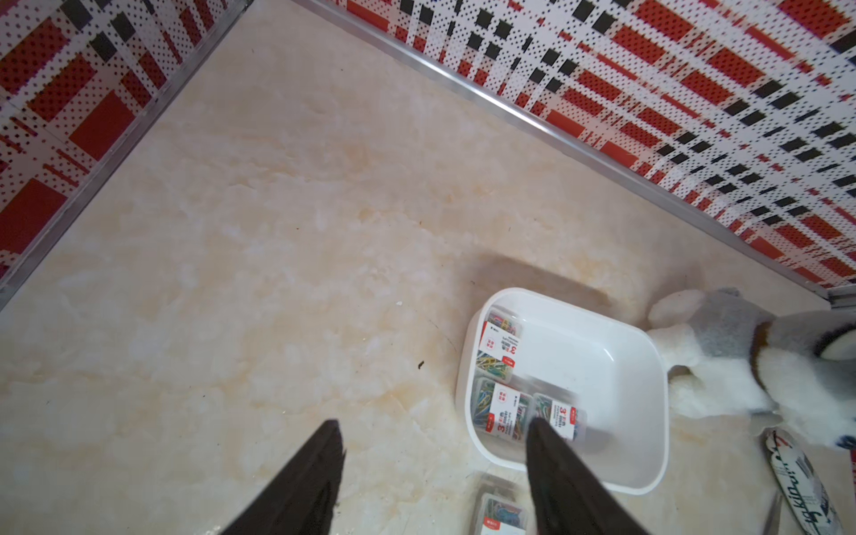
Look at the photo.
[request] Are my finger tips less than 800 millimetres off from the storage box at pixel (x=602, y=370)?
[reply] yes
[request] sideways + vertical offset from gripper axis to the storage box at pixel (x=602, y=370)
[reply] right 230 millimetres; down 215 millimetres
